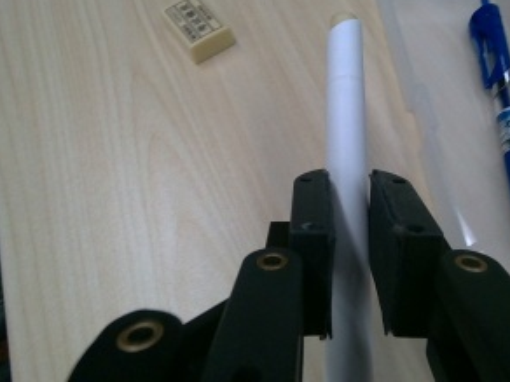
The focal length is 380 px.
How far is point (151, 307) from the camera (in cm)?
14.0
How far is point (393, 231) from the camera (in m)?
0.07
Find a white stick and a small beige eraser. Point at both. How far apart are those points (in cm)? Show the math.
White stick: pixel (348, 349), depth ~ 8.0 cm
Small beige eraser: pixel (206, 35), depth ~ 18.2 cm
Difference across the image ~ 11.8 cm
Depth difference = 18.2 - 8.0 = 10.2 cm
Distance = sqrt(difference across the image**2 + depth difference**2) = sqrt(11.8**2 + 10.2**2) = 15.6 cm
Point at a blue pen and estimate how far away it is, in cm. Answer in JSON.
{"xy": [486, 28], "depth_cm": 18.8}
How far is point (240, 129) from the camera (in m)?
0.17
